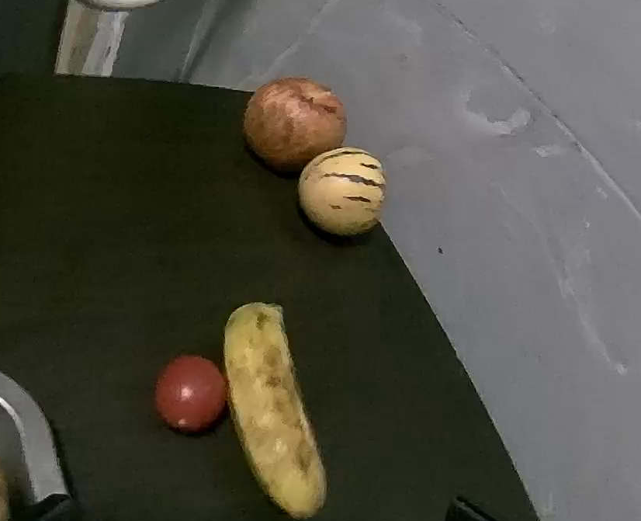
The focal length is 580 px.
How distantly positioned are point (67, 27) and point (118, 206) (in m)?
0.47

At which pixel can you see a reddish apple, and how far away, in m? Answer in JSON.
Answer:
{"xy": [296, 123], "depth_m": 0.351}

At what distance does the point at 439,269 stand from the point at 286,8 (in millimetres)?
291

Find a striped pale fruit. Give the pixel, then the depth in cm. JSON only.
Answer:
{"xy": [342, 190], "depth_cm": 32.9}

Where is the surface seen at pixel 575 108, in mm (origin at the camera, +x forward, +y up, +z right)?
(276, 84, 134)

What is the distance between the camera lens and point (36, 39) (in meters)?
0.91

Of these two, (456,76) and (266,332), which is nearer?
(266,332)

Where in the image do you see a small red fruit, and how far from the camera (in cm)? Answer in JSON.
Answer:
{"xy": [188, 392], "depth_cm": 21.2}

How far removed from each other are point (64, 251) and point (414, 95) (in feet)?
0.79

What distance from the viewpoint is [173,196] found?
32.0 cm

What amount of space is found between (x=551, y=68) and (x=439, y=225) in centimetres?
12.3

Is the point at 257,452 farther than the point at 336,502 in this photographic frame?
No

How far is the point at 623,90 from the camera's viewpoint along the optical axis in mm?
251

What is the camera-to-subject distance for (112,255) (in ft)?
0.89

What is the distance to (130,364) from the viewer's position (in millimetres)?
235

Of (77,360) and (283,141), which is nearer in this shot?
(77,360)

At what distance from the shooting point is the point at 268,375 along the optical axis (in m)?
0.23

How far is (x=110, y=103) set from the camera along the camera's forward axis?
35.7cm

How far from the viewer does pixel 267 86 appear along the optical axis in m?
0.36

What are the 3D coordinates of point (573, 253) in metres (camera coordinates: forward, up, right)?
(0.281, 0.008, 0.132)

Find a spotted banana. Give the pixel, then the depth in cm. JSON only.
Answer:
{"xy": [272, 414], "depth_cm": 21.4}

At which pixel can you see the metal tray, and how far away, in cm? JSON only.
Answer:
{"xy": [1, 402], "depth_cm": 18.2}
